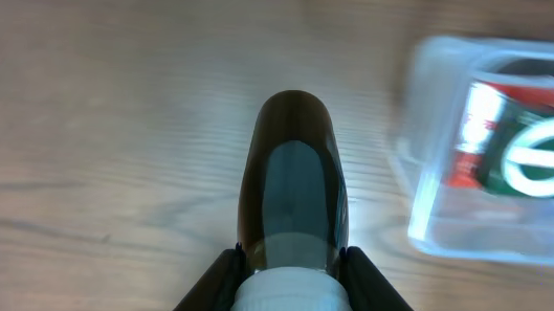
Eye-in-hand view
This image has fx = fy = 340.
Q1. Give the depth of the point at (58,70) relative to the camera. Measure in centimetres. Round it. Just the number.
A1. 27

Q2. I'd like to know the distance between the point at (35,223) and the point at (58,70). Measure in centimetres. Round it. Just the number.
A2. 16

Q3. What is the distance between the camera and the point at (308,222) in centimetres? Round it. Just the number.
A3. 8

